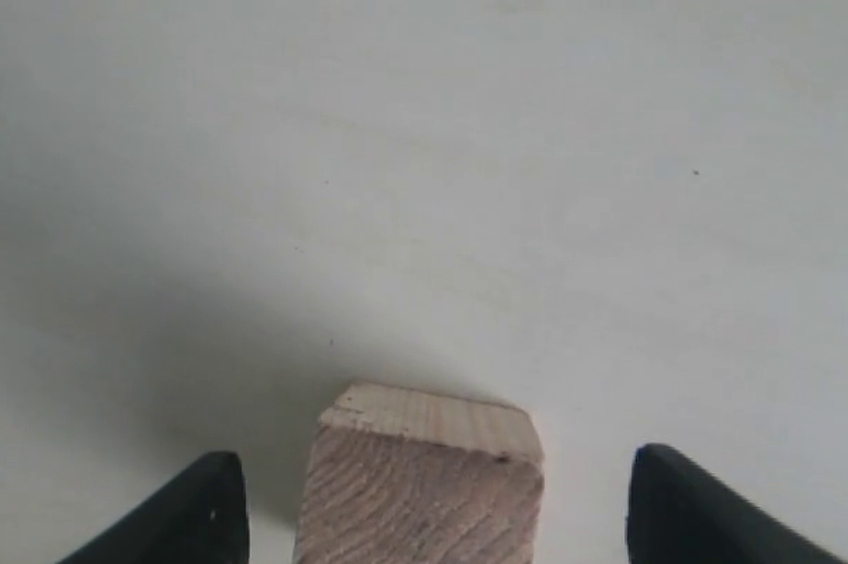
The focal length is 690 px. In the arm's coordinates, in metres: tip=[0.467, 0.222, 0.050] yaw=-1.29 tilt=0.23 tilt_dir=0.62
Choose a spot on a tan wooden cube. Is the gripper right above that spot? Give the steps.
Tan wooden cube: at (411, 561)
Going straight down, the gripper lands at: (444, 449)
Gap right in the image ≈ -0.006 m
Gap up in the image ≈ -0.025 m
Image right, in the arm's axes = (cos(yaw), sin(yaw)) = (cos(-1.29), sin(-1.29)) = (0.277, -0.961)
Image up, in the arm's axes = (-sin(yaw), cos(yaw)) = (0.961, 0.277)
Move = gap right * image right + gap up * image up = -0.006 * (0.277, -0.961) + (-0.025) * (0.961, 0.277) = (-0.026, -0.001) m
New position = tip + move = (0.467, 0.222) + (-0.026, -0.001) = (0.441, 0.221) m
Length of the move = sqrt((-0.026)^2 + (-0.001)^2) = 0.026 m
Lined up (within 0.02 m)? 0.026 >= 0.02, so no
